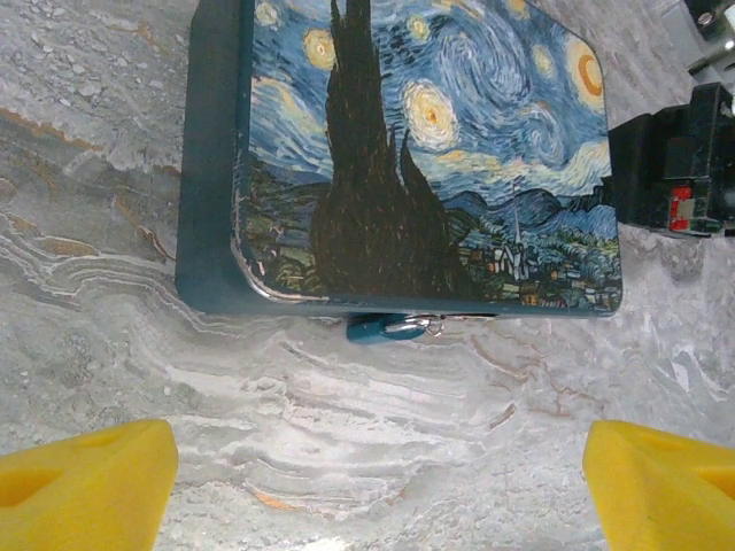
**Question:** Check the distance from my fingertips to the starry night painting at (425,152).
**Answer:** 8.7cm

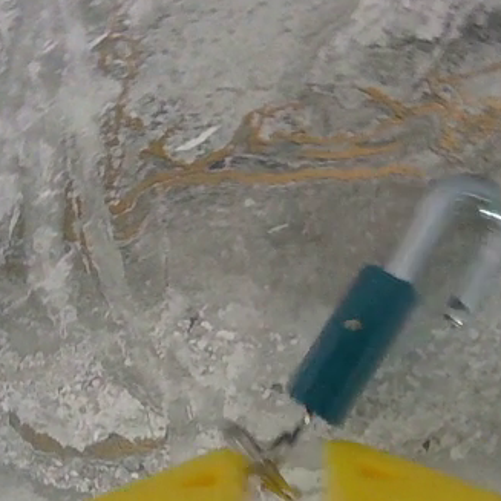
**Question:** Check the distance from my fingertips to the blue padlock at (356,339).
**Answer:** 2.6cm

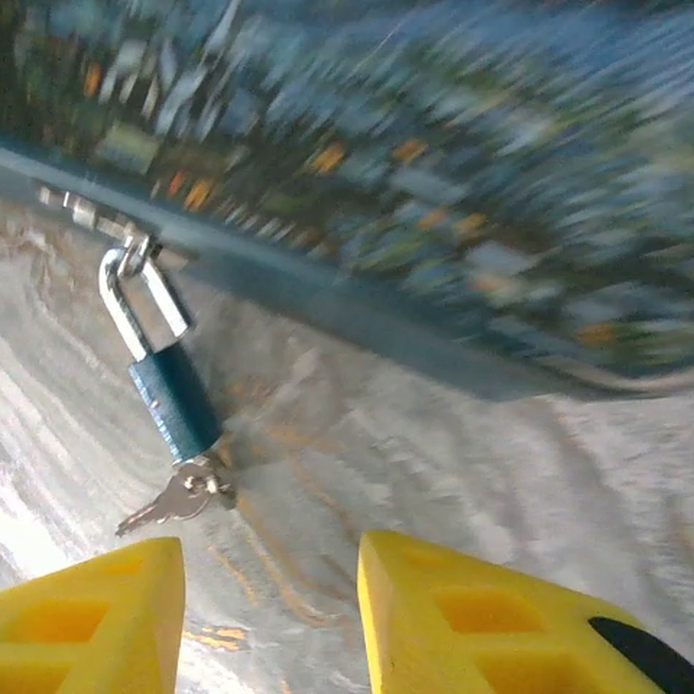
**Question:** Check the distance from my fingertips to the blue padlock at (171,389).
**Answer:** 4.8cm

